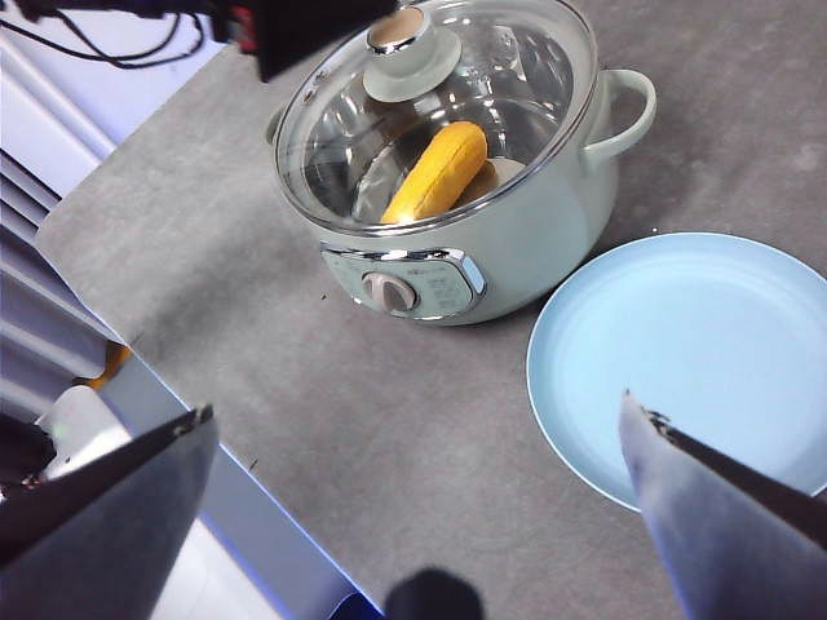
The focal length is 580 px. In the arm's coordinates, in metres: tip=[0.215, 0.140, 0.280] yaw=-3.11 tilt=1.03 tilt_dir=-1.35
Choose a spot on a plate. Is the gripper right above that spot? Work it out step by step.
Plate: at (702, 322)
Spot straight below the gripper: (555, 614)
Error right in the picture ≈ 0.123 m
Error up in the picture ≈ 0.172 m
Picture right, in the arm's axes = (cos(yaw), sin(yaw)) = (cos(-3.11), sin(-3.11)) = (-1.000, -0.032)
Picture up, in the arm's axes = (-sin(yaw), cos(yaw)) = (0.032, -1.000)
Move = error right × picture right + error up × picture up = 0.123 × (-1.000, -0.032) + 0.172 × (0.032, -1.000) = (-0.117, -0.176) m
New position = tip + move = (0.215, 0.140) + (-0.117, -0.176) = (0.098, -0.036) m
Length of the move = √((-0.117)² + (-0.176)²) = 0.211 m
Lined up (within 0.02 m)? 0.211 ≥ 0.02, so no
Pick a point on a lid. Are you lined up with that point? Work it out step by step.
Lid: at (509, 67)
Spot straight below the gripper: (555, 614)
Error right in the picture ≈ 0.023 m, ignoring height (the point only appears left of the landing spot because of the viewpoint)
Error up in the picture ≈ 0.376 m
Picture right, in the arm's axes = (cos(yaw), sin(yaw)) = (cos(-3.11), sin(-3.11)) = (-1.000, -0.032)
Picture up, in the arm's axes = (-sin(yaw), cos(yaw)) = (0.032, -1.000)
Move = error right × picture right + error up × picture up = 0.023 × (-1.000, -0.032) + 0.376 × (0.032, -1.000) = (-0.011, -0.377) m
New position = tip + move = (0.215, 0.140) + (-0.011, -0.377) = (0.204, -0.237) m
Length of the move = √((-0.011)² + (-0.377)²) = 0.377 m
Lined up (within 0.02 m)? 0.377 ≥ 0.02, so no
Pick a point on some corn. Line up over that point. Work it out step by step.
Corn: at (455, 154)
Spot straight below the gripper: (555, 614)
Error right in the picture ≈ -0.027 m
Error up in the picture ≈ 0.308 m
Picture right, in the arm's axes = (cos(yaw), sin(yaw)) = (cos(-3.11), sin(-3.11)) = (-1.000, -0.032)
Picture up, in the arm's axes = (-sin(yaw), cos(yaw)) = (0.032, -1.000)
Move = error right × picture right + error up × picture up = -0.027 × (-1.000, -0.032) + 0.308 × (0.032, -1.000) = (0.037, -0.307) m
New position = tip + move = (0.215, 0.140) + (0.037, -0.307) = (0.252, -0.167) m
Length of the move = √(0.037² + (-0.307)²) = 0.309 m
Lined up before the move (within 0.02 m)? 0.309 ≥ 0.02, so no
